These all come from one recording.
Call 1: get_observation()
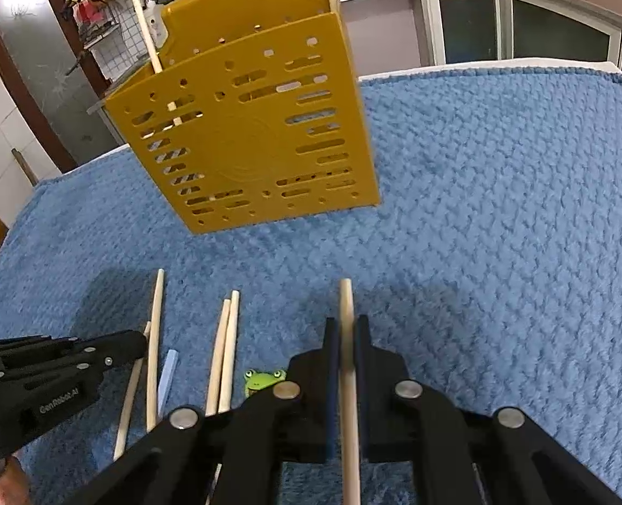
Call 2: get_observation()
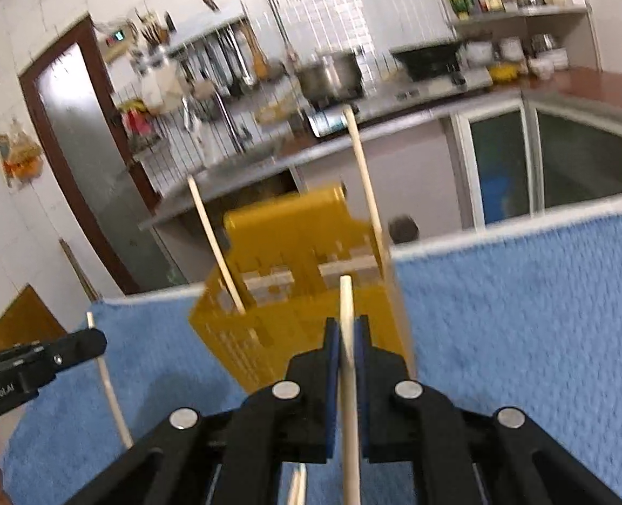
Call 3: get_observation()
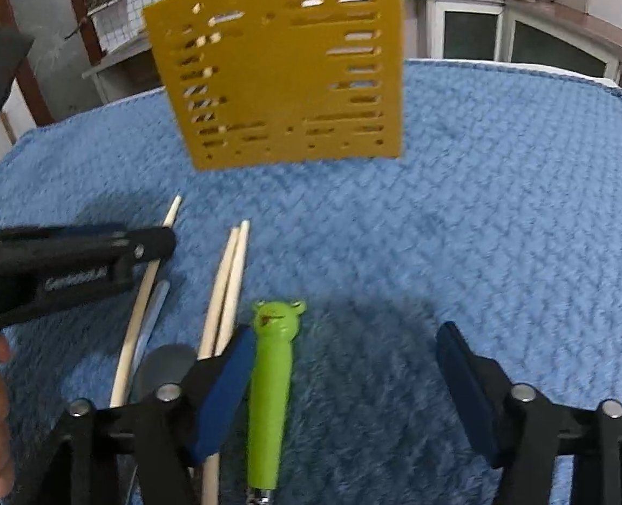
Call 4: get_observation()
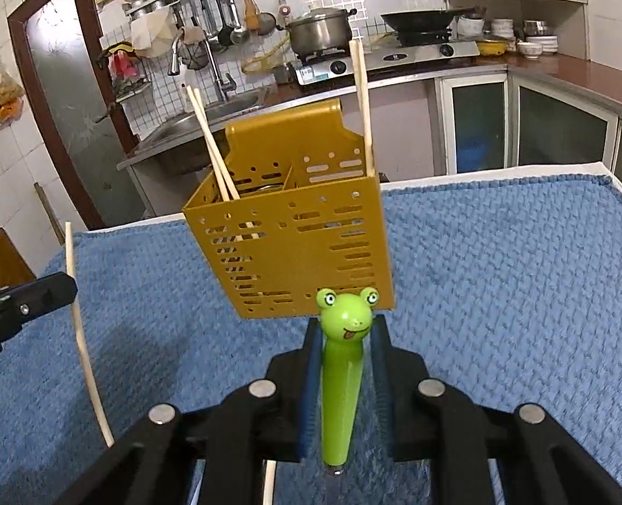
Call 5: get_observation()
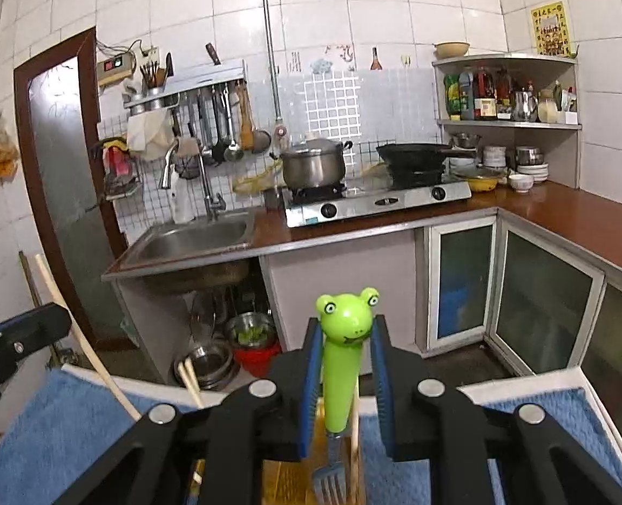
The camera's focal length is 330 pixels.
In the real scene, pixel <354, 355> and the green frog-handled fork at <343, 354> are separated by 0.4 cm, point to point.
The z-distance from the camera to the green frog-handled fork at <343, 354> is 11.9 cm.
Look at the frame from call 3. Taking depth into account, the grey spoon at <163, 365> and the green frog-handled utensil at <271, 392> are 5.7 cm apart.
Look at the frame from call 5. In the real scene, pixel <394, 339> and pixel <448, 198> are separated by 64.6 cm, point to point.
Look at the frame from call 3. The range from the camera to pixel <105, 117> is 37.6 cm.
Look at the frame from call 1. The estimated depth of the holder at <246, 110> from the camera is 17.1 cm.
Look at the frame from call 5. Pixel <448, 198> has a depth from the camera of 117.2 cm.
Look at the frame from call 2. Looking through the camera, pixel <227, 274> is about 28.5 cm away.
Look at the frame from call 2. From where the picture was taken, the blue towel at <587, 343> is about 20.7 cm away.
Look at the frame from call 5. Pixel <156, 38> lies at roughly 124.4 cm from the camera.
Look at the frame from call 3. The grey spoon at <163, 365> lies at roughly 13.8 cm from the camera.
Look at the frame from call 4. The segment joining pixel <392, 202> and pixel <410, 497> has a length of 33.4 cm.
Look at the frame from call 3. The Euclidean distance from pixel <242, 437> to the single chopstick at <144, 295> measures 9.0 cm.
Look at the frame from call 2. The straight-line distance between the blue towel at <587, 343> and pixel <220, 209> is 118.1 cm.
